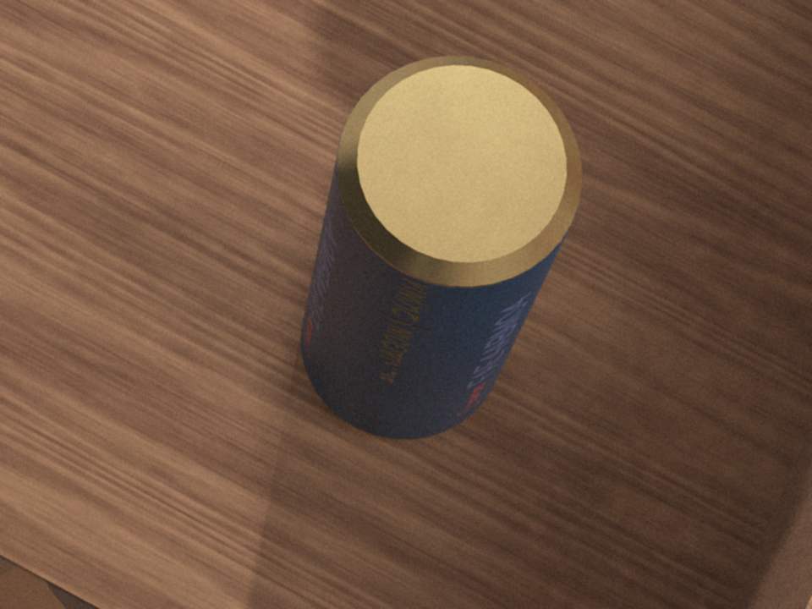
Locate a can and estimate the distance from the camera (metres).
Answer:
[435,243], 0.531 metres

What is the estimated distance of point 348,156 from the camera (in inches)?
21.14

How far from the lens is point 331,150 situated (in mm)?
679

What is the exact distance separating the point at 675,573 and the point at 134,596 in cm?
13.9

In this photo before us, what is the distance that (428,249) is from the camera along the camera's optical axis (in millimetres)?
530

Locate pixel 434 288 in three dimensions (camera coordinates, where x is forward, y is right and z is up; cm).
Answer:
(53.6, 0.6, 0.3)

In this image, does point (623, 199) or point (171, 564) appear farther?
point (623, 199)

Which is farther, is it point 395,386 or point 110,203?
point 110,203

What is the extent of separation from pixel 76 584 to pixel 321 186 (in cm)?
12.5

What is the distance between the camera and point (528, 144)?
0.540m

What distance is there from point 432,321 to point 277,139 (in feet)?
0.450

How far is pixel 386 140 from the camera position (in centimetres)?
53.7

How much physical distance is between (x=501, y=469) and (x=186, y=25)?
14.9 centimetres

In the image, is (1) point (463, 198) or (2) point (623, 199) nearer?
(1) point (463, 198)

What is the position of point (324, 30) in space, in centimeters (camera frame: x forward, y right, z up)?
(69.0, -2.2, 7.5)

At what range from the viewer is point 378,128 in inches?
21.17

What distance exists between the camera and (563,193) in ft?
1.763

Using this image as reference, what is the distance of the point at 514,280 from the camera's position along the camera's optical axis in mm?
538
